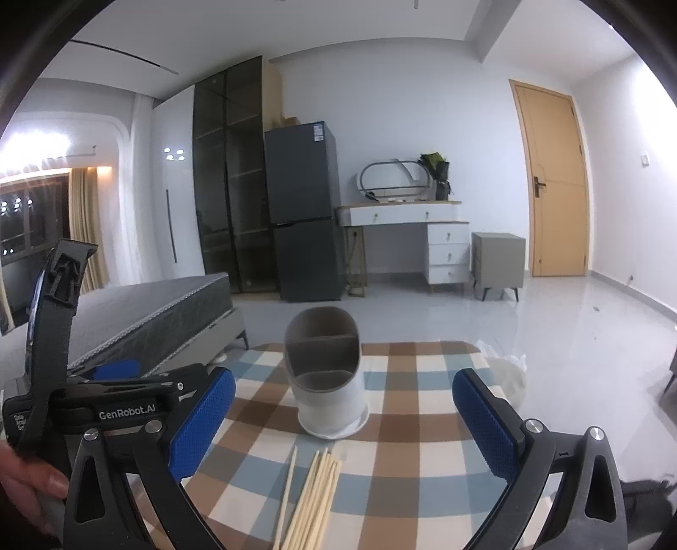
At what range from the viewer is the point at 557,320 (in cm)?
126.2

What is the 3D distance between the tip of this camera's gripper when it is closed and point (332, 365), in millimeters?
255

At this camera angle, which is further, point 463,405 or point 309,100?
point 309,100

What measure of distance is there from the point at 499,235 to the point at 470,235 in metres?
0.285

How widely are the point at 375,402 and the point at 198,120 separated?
2.712m

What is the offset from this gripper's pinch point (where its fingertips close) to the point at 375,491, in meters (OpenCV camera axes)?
(0.037, 0.208, 0.125)

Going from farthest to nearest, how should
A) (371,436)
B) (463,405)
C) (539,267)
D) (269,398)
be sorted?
(539,267), (269,398), (371,436), (463,405)

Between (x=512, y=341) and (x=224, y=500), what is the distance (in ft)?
4.557

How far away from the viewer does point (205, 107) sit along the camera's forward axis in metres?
1.734

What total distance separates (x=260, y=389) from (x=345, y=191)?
6.940 ft

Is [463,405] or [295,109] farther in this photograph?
[295,109]

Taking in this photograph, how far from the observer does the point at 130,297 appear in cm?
104.0

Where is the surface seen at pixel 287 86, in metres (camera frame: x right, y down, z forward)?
(-0.590, -2.107, 1.983)

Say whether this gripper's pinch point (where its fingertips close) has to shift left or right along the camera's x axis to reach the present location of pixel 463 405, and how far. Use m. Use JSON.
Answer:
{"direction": "right", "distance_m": 0.049}

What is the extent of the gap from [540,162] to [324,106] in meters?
2.230

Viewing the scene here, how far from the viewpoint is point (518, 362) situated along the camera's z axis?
94.1 centimetres

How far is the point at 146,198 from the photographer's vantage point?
2.040 metres

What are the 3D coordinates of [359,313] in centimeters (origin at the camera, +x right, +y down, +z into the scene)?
(9.5, 13.5, 177.6)

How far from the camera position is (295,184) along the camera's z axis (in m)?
1.780

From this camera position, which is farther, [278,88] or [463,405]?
[278,88]

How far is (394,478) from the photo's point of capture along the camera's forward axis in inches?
10.65

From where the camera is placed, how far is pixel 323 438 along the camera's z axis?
353mm

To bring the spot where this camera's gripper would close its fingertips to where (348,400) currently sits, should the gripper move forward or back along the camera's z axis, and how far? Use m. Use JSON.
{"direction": "forward", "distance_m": 0.201}

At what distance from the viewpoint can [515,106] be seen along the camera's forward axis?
169.2 centimetres

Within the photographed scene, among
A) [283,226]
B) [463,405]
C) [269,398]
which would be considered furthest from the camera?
[283,226]

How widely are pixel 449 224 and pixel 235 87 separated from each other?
223.7 centimetres

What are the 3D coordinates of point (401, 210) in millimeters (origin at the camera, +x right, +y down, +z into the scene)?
(413, -608, 1806)
